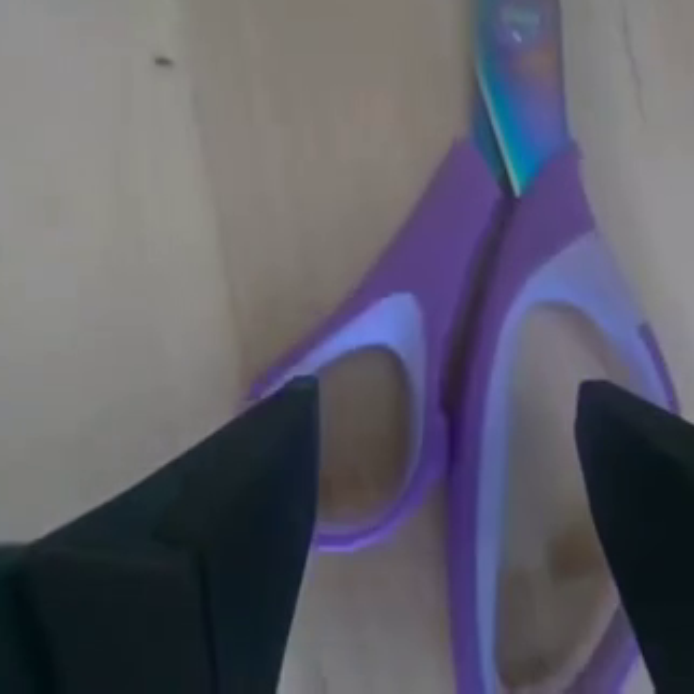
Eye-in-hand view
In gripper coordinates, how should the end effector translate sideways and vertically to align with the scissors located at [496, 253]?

right 0.8 centimeters, up 2.2 centimeters

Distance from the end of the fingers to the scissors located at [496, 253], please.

~3.0 centimeters

